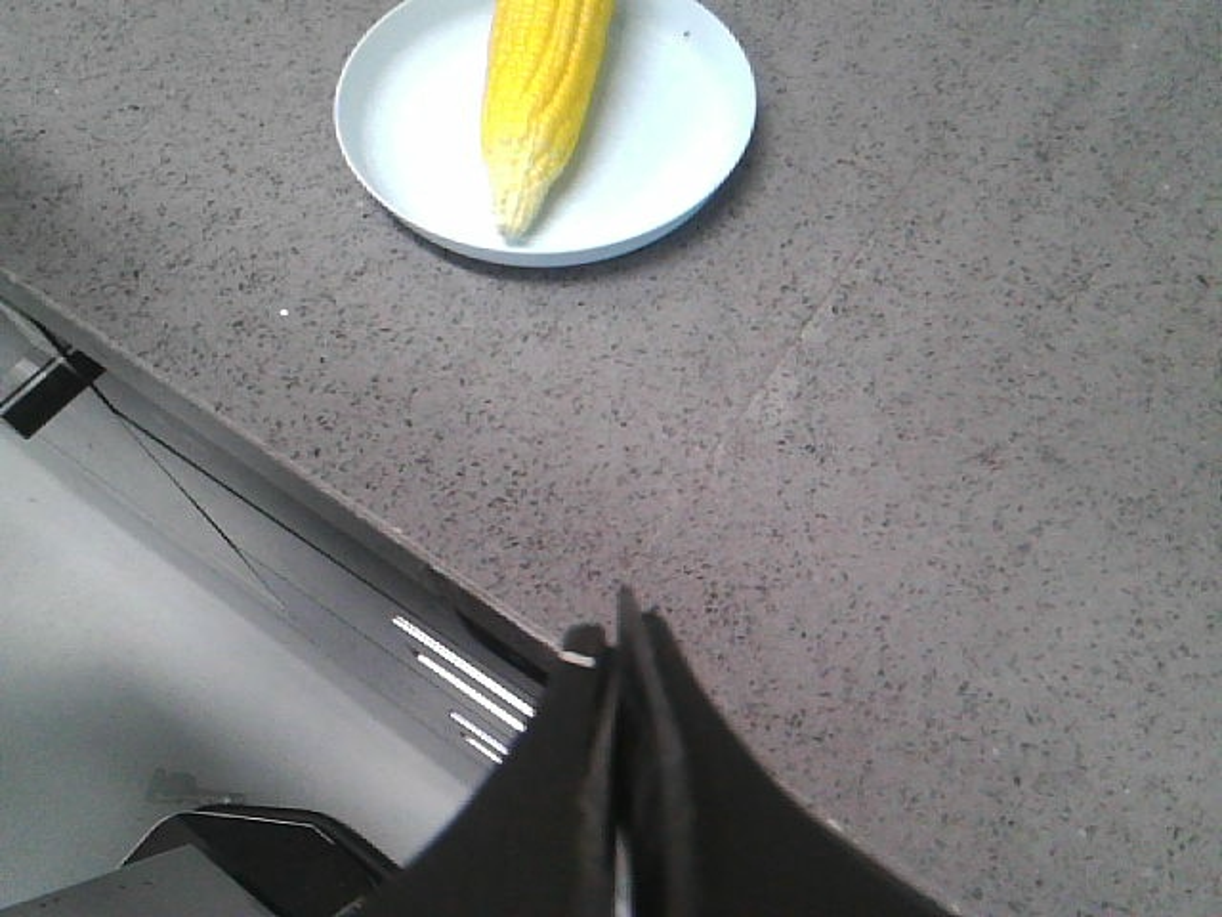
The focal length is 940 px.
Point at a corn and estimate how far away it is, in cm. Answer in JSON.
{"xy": [545, 42], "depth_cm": 39.0}
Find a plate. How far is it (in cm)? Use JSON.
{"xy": [673, 109], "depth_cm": 43.5}
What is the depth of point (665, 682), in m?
0.096
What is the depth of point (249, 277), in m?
0.389
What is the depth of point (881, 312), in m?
0.381
